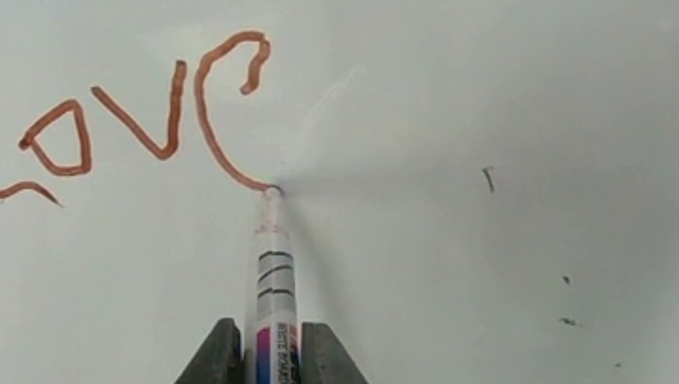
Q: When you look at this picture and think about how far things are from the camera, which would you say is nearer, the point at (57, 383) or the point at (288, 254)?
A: the point at (288, 254)
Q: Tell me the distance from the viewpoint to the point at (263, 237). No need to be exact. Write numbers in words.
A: eighteen centimetres
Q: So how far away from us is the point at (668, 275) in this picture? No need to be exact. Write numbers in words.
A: twenty-two centimetres
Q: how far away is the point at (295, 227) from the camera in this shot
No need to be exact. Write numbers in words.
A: twenty-two centimetres
